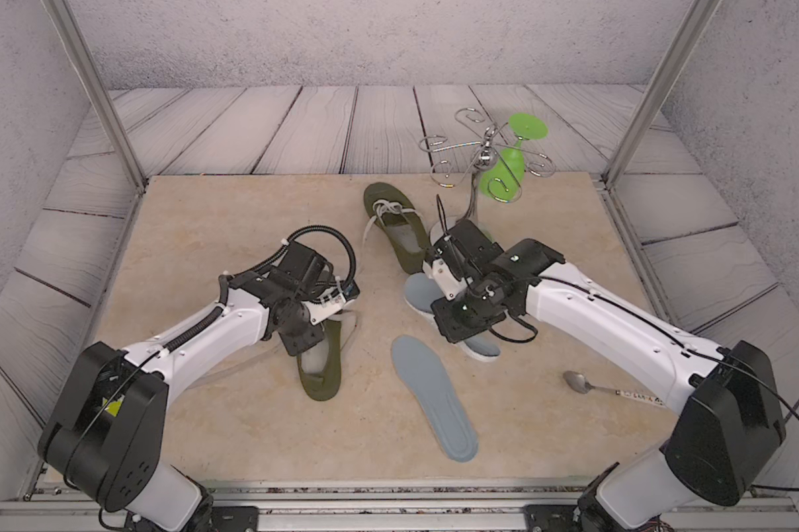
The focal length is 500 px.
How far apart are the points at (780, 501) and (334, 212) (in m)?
0.925
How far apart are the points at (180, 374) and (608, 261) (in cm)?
93.5
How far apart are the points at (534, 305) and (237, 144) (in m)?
0.839
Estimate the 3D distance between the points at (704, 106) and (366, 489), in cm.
93.1
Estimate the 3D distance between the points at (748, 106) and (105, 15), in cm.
116.6
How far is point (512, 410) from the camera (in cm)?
86.9
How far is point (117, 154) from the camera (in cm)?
117.6
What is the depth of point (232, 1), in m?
0.941
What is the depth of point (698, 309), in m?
0.976
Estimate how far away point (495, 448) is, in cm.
82.8
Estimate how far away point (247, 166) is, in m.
1.257
